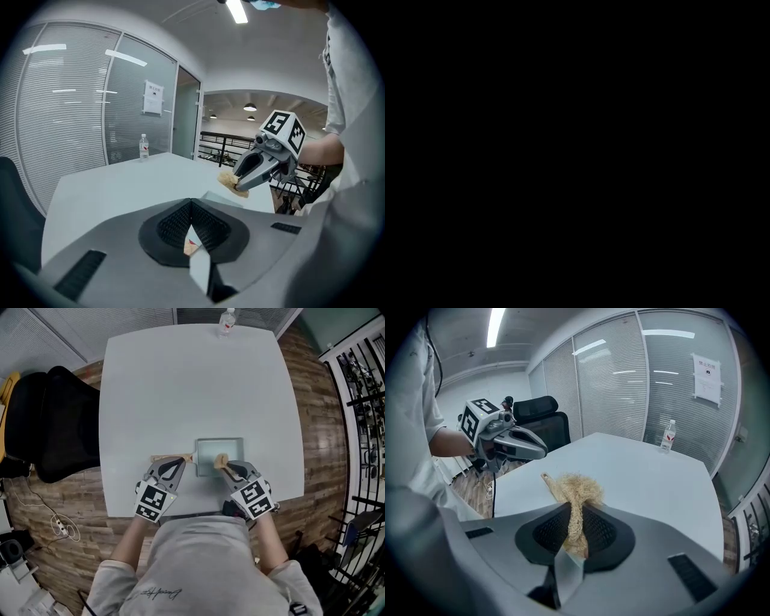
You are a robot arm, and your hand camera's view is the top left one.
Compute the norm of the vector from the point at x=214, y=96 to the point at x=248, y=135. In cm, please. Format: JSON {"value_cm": 176.2}
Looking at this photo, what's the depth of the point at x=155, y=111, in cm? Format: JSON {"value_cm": 121.3}
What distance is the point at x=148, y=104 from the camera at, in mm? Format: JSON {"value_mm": 1096}
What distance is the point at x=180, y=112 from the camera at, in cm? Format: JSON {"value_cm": 214.0}
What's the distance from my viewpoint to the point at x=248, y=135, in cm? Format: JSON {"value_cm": 271.1}
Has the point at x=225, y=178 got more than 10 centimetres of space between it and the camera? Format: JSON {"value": true}
